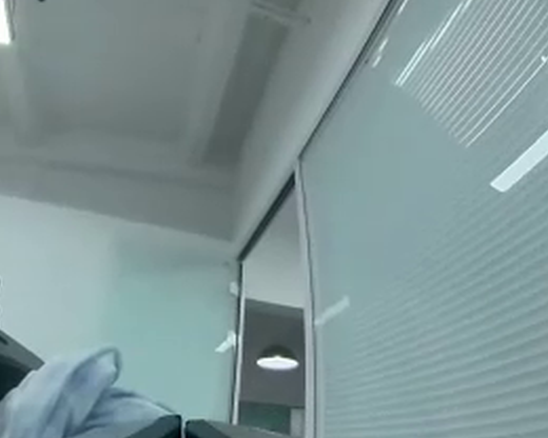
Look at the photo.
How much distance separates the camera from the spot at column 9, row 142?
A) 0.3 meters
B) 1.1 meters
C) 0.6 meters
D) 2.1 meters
D
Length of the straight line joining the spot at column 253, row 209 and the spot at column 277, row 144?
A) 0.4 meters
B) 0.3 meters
A
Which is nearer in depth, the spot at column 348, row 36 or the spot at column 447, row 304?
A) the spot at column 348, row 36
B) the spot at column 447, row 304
B
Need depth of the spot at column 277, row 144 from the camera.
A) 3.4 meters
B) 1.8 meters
B
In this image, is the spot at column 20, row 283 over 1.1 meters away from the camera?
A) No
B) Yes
B
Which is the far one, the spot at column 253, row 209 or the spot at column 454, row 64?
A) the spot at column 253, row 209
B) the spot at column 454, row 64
A
